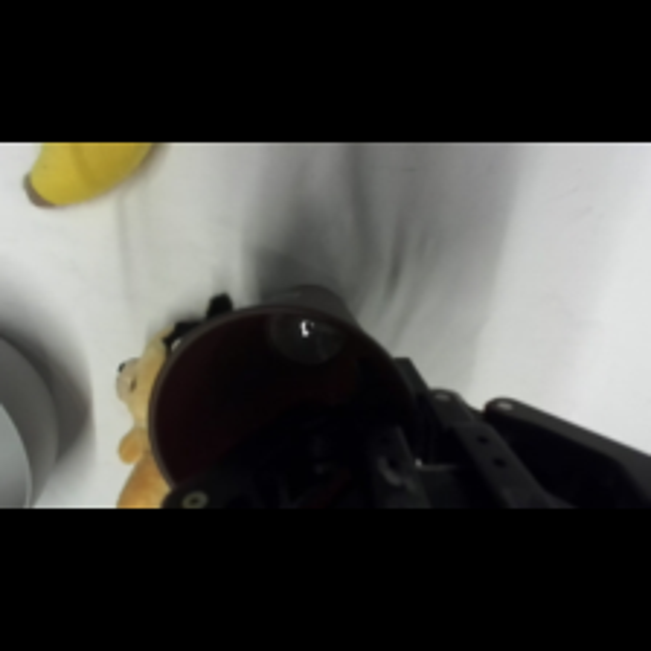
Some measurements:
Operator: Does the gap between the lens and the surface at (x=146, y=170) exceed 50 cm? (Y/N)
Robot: N.
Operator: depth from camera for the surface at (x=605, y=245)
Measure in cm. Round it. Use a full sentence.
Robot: In camera coordinates, the surface at (x=605, y=245) has a depth of 24 cm.
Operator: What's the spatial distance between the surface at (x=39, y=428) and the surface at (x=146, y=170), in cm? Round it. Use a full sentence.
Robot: Measured in 3D, the distance from the surface at (x=39, y=428) to the surface at (x=146, y=170) is 17 cm.
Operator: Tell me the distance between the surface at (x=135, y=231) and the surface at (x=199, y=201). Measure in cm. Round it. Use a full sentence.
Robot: The straight-line distance between the surface at (x=135, y=231) and the surface at (x=199, y=201) is 5 cm.
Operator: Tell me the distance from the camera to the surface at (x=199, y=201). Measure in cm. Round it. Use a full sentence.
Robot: The depth of the surface at (x=199, y=201) is 22 cm.
